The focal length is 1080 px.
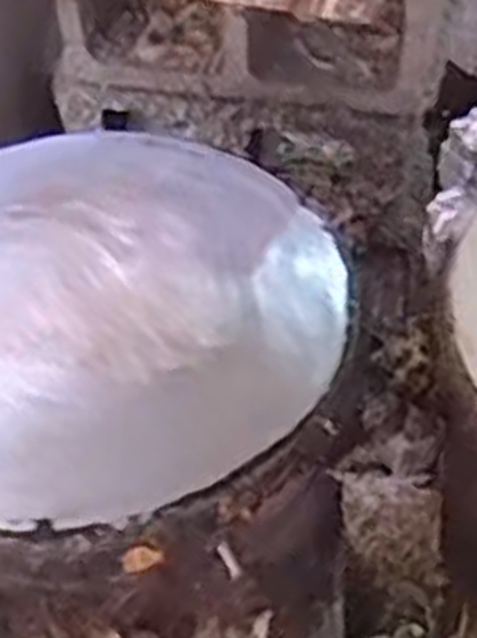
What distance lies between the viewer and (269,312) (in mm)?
734

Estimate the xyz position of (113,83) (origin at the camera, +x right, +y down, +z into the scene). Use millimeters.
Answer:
(-130, -246, 1119)

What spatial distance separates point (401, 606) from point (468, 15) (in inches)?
38.77

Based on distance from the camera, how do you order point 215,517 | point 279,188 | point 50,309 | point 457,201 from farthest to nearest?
point 457,201
point 279,188
point 50,309
point 215,517

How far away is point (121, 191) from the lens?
81.9cm

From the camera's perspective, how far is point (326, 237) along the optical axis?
0.782m

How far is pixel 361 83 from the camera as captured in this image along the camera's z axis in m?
1.032

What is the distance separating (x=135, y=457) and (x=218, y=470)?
5.2 centimetres

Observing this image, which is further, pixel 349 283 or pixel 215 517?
pixel 349 283

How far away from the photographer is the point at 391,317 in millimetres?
1302

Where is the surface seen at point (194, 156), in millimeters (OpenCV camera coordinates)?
(-35, -129, 854)

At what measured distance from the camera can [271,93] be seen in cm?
107.8

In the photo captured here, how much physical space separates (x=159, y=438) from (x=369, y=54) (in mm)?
551

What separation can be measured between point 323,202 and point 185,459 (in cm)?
57.2

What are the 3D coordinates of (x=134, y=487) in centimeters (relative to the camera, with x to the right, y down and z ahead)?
(-6.2, 10.0, 65.0)

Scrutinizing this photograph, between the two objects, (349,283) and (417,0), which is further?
(417,0)

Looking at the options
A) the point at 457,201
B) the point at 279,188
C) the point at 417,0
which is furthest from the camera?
the point at 457,201

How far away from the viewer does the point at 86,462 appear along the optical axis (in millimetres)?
662

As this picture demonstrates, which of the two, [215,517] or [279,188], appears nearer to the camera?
[215,517]

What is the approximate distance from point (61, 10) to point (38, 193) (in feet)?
1.084

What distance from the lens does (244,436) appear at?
0.667 m

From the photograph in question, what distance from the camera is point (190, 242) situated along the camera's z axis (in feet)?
2.567

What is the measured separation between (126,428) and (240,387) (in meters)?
0.076
